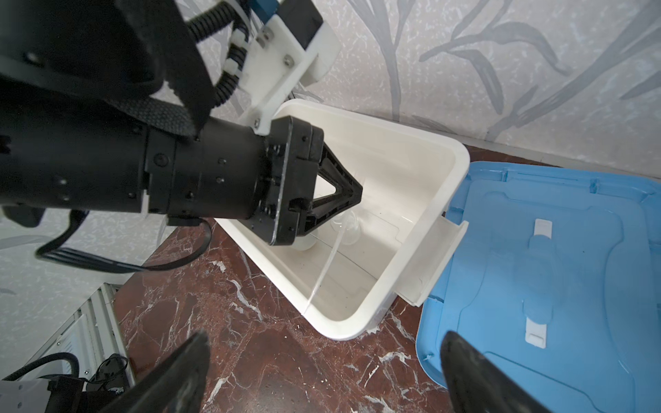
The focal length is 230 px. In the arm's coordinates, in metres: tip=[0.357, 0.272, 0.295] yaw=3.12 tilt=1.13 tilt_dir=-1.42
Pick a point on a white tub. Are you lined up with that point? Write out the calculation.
White tub: at (407, 164)
Spot straight below the gripper: (391, 375)
Gap right in the picture ≈ 0.075 m
Gap up in the picture ≈ 0.223 m
Picture right, in the arm's axes = (cos(yaw), sin(yaw)) = (cos(3.12), sin(3.12)) = (-1.000, 0.022)
Picture up, in the arm's axes = (-sin(yaw), cos(yaw)) = (-0.022, -1.000)
Move = gap right × picture right + gap up × picture up = 0.075 × (-1.000, 0.022) + 0.223 × (-0.022, -1.000) = (-0.080, -0.221) m
Goal = tip + move = (0.357, 0.272) + (-0.080, -0.221) = (0.277, 0.051) m
Distance to move = √((-0.080)² + (-0.221)²) = 0.235 m
Lined up (within 0.02 m)? 0.235 ≥ 0.02, so no
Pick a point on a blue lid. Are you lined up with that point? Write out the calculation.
Blue lid: at (554, 306)
Spot straight below the gripper: (391, 375)
Gap right in the picture ≈ 0.210 m
Gap up in the picture ≈ 0.062 m
Picture right, in the arm's axes = (cos(yaw), sin(yaw)) = (cos(3.12), sin(3.12)) = (-1.000, 0.022)
Picture up, in the arm's axes = (-sin(yaw), cos(yaw)) = (-0.022, -1.000)
Move = gap right × picture right + gap up × picture up = 0.210 × (-1.000, 0.022) + 0.062 × (-0.022, -1.000) = (-0.211, -0.057) m
Goal = tip + move = (0.357, 0.272) + (-0.211, -0.057) = (0.146, 0.215) m
Distance to move = √((-0.211)² + (-0.057)²) = 0.219 m
Lined up (within 0.02 m)? 0.219 ≥ 0.02, so no
